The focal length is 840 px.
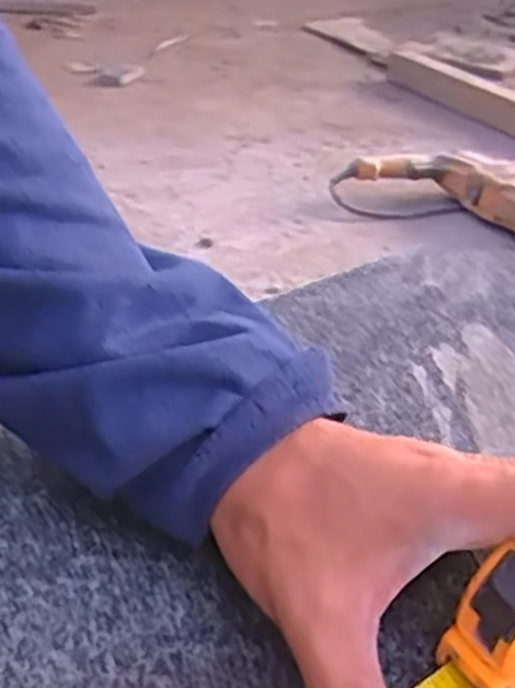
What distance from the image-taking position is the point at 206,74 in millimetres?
1788

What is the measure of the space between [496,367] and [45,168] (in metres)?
0.230

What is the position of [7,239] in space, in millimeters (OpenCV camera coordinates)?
(-77, -32, 265)

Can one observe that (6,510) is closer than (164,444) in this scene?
No

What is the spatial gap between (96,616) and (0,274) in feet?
0.368

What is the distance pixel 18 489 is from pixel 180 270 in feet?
0.331

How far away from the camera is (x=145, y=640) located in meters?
0.264

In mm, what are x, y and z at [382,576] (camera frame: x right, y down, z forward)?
(36, 66, 237)

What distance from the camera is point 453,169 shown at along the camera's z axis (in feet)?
4.041

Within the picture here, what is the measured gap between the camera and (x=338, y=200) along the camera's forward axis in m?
1.233

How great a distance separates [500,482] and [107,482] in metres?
0.124

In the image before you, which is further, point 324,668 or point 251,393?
point 251,393

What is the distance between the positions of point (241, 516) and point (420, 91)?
1587 millimetres

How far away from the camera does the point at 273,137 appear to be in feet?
4.866

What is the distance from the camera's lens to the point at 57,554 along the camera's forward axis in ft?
0.947

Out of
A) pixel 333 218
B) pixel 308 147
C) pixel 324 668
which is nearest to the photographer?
pixel 324 668

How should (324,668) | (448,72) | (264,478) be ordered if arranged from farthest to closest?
(448,72) > (264,478) > (324,668)

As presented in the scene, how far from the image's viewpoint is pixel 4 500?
307 mm

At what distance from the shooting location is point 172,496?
0.885ft

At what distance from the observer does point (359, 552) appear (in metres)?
0.238

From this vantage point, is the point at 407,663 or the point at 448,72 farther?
the point at 448,72

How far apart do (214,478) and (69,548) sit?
67mm

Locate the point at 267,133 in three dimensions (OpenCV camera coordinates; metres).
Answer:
(0.019, -0.369, 1.515)
